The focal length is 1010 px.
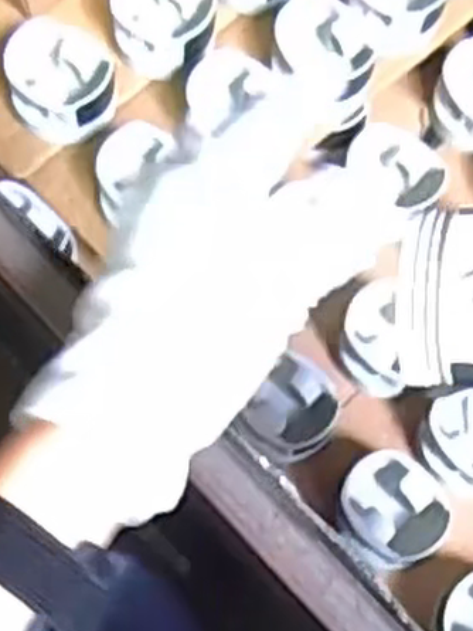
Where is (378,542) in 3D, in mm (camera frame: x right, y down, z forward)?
(97, 155, 682)

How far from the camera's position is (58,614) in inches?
11.87

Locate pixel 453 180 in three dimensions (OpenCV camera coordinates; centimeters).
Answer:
(17.5, -10.7, 82.5)

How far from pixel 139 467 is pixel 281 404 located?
15.88 inches

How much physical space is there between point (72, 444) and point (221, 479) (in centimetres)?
8.7

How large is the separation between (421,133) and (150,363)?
57.0cm

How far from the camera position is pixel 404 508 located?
0.697 meters

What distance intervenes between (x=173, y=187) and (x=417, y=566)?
43.8 cm

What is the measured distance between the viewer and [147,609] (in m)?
0.494

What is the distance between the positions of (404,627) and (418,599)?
1.200ft

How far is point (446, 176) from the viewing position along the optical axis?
0.808 metres

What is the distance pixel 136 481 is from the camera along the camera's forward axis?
321mm

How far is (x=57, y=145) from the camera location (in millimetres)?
751

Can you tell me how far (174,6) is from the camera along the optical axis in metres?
0.772

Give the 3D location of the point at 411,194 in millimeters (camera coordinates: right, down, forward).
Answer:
(134, -92, 788)

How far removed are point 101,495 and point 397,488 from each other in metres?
0.418

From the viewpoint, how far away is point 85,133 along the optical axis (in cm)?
74.1

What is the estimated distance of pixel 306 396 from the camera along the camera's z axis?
71.9cm
